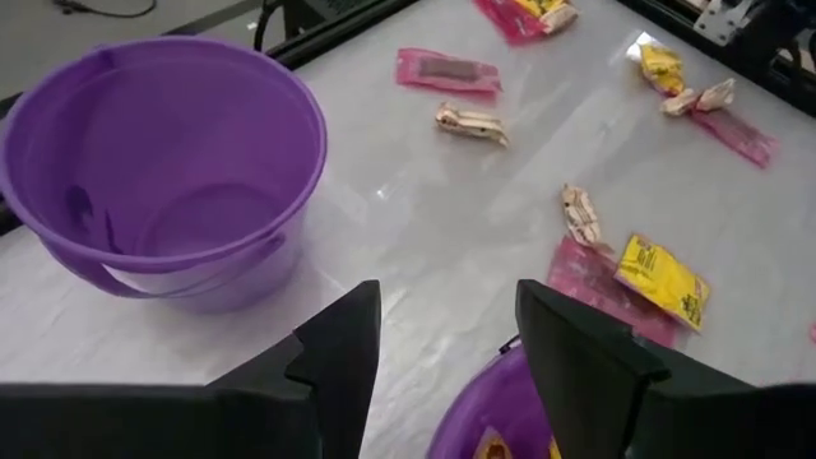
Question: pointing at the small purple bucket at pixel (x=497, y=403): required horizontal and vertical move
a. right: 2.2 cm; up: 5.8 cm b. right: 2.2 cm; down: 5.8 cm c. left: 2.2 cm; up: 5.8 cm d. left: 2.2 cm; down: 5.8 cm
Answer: b

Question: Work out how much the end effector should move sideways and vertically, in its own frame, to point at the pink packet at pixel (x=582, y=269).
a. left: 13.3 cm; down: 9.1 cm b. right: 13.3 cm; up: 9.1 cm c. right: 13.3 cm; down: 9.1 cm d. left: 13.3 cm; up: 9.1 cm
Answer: c

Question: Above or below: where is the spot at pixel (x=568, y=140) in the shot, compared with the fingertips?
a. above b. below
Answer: a

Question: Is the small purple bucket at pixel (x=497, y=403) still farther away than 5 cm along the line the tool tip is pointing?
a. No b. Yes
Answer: a

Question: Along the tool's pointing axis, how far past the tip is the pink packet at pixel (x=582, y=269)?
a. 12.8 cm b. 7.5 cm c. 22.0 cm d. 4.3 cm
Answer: c

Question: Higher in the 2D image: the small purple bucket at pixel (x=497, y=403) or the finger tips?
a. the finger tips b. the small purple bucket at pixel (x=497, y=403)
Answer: a

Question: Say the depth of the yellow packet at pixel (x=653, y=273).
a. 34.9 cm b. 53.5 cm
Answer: a

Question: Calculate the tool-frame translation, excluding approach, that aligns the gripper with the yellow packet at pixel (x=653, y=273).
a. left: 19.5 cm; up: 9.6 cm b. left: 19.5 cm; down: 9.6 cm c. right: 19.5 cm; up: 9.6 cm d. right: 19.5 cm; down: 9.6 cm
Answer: d

